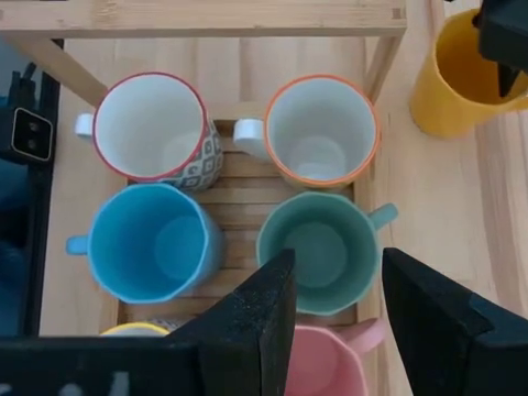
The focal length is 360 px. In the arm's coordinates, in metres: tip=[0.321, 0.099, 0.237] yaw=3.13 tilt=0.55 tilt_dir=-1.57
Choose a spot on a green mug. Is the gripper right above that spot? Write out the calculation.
Green mug: pixel (315, 248)
Spot straight below the gripper: (324, 268)
Gap right in the picture ≈ -0.009 m
Gap up in the picture ≈ 0.020 m
Picture right, in the arm's axes = (cos(yaw), sin(yaw)) = (cos(3.13), sin(3.13)) = (-1.000, 0.012)
Picture up, in the arm's axes = (-sin(yaw), cos(yaw)) = (-0.012, -1.000)
Move = gap right × picture right + gap up × picture up = -0.009 × (-1.000, 0.012) + 0.020 × (-0.012, -1.000) = (0.009, -0.020) m
Goal = tip + move = (0.321, 0.099) + (0.009, -0.020) = (0.330, 0.079) m
Distance to move = √(0.009² + (-0.020)²) = 0.022 m
Lined up (within 0.02 m)? 0.022 ≥ 0.02, so no
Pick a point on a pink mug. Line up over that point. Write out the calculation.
Pink mug: pixel (329, 358)
Spot straight below the gripper: (324, 268)
Gap right in the picture ≈ 0.005 m
Gap up in the picture ≈ -0.082 m
Picture right, in the arm's axes = (cos(yaw), sin(yaw)) = (cos(3.13), sin(3.13)) = (-1.000, 0.012)
Picture up, in the arm's axes = (-sin(yaw), cos(yaw)) = (-0.012, -1.000)
Move = gap right × picture right + gap up × picture up = 0.005 × (-1.000, 0.012) + (-0.082) × (-0.012, -1.000) = (-0.004, 0.082) m
Goal = tip + move = (0.321, 0.099) + (-0.004, 0.082) = (0.317, 0.181) m
Distance to move = √((-0.004)² + 0.082²) = 0.082 m
Lined up before the move (within 0.02 m)? 0.082 ≥ 0.02, so no
